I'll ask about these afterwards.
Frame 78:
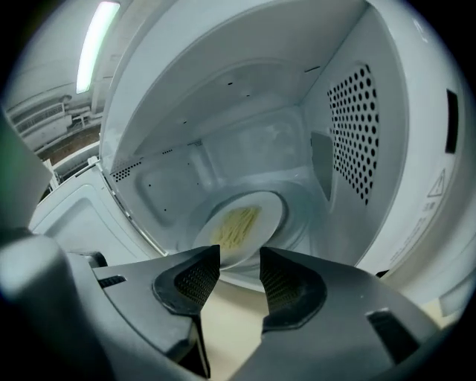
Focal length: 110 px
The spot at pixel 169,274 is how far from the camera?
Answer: ~48 mm
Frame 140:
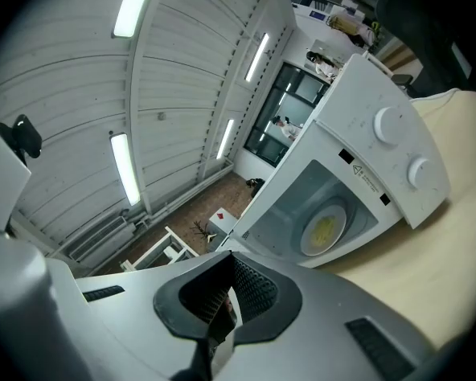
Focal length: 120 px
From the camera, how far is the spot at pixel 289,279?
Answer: ~61 mm
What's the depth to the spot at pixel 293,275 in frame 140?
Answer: ~65 mm
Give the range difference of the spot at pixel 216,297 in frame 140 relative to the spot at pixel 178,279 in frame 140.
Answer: ~25 mm
